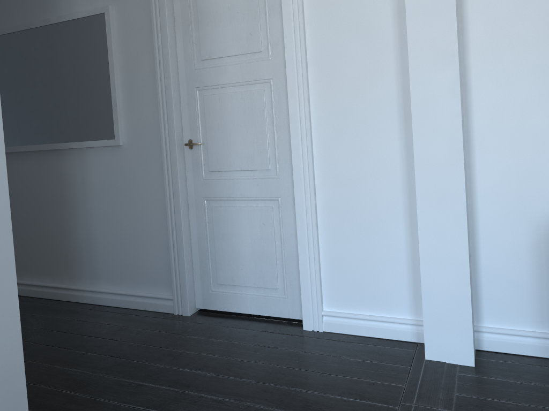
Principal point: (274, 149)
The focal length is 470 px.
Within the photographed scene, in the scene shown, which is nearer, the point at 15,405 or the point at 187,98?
the point at 15,405

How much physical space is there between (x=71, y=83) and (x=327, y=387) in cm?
263

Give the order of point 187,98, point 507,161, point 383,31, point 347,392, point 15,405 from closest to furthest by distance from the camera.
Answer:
point 15,405 < point 347,392 < point 507,161 < point 383,31 < point 187,98

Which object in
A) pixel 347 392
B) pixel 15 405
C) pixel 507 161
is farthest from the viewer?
pixel 507 161

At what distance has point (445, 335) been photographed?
2.27m

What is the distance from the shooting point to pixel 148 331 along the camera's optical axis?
2.89 meters

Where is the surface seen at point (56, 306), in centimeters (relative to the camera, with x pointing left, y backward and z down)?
(159, -344, 115)

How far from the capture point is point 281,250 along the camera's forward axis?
9.45 feet

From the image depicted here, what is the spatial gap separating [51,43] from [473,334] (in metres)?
3.28

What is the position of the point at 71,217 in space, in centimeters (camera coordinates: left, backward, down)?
(151, -351, 51)

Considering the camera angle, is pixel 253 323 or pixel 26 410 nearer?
pixel 26 410

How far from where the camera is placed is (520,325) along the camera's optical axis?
232 centimetres

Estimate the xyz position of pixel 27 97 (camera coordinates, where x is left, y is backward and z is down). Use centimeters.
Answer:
(188, -359, -39)

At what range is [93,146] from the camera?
334 centimetres

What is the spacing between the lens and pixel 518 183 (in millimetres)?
2282

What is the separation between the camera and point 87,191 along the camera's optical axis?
3.43 meters

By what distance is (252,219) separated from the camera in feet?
9.67

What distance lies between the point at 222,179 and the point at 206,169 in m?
0.13

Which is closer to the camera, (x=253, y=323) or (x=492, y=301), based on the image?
(x=492, y=301)

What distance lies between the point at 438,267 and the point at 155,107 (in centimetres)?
199

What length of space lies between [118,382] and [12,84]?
2.47 metres

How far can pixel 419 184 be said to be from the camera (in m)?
2.28

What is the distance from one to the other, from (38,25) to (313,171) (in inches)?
92.9
